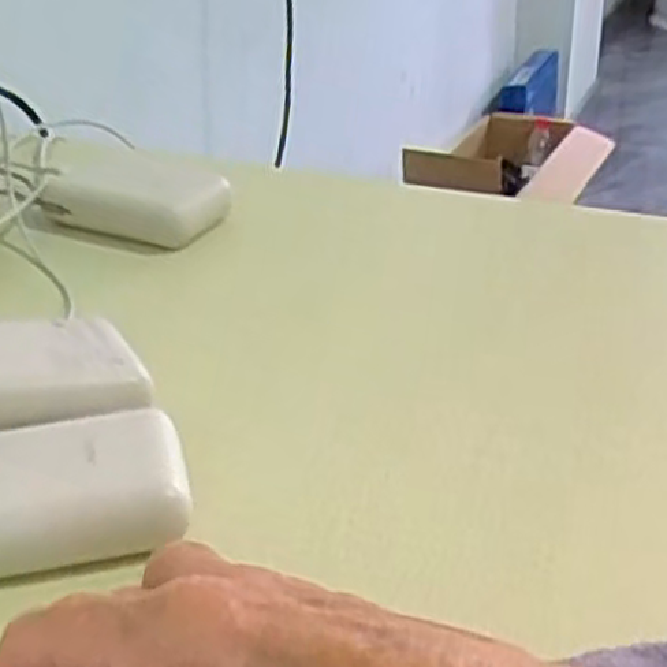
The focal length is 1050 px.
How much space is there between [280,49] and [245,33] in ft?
0.174

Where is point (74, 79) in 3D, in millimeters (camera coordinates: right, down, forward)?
(-374, -366, 1496)

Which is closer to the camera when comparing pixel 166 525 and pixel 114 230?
pixel 166 525

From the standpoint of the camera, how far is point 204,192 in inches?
24.34

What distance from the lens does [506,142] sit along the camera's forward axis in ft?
7.294

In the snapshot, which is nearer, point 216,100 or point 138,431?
point 138,431

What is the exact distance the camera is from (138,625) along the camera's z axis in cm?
24.2

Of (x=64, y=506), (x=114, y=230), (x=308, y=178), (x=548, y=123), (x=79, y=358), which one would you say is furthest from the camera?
(x=548, y=123)

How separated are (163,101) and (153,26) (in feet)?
0.411

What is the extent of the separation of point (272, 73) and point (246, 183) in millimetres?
838

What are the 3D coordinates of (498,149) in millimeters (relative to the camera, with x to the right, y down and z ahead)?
(353, -396, 2256)

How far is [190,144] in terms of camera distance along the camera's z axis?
5.119 feet

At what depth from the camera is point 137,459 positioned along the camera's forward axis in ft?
1.235

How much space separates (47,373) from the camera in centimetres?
42.1

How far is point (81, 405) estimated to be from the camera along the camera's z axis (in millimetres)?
418

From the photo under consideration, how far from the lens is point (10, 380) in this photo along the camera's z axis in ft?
1.367

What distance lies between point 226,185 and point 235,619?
0.428 m

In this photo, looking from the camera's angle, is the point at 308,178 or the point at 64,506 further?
the point at 308,178

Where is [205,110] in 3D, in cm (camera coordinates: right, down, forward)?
(-18.8, -32.8, 152.8)

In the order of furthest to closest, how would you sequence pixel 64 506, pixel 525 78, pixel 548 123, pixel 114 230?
pixel 525 78, pixel 548 123, pixel 114 230, pixel 64 506

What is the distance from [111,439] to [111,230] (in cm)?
24.0

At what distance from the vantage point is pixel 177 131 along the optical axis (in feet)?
5.111

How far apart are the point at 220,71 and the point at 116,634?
4.263ft
